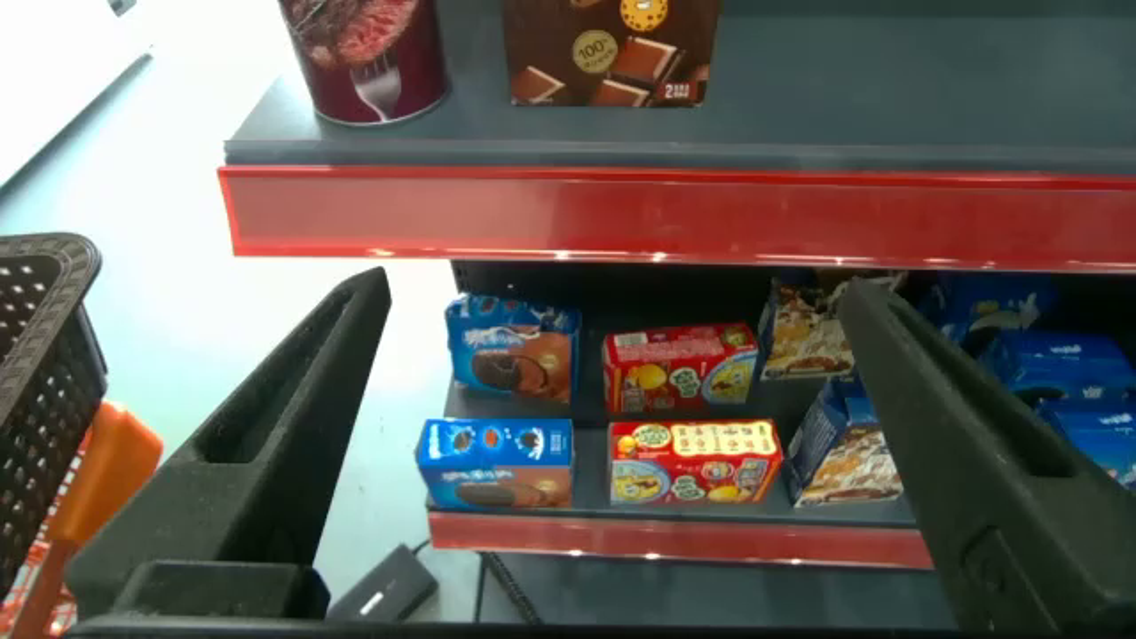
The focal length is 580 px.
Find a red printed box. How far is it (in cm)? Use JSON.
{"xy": [671, 366], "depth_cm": 58.2}
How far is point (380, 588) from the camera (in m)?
0.96
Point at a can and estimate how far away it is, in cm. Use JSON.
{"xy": [364, 41], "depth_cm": 24.1}
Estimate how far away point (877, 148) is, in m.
0.25
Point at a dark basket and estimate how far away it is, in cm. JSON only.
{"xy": [54, 370], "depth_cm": 27.4}
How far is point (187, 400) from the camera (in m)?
1.31
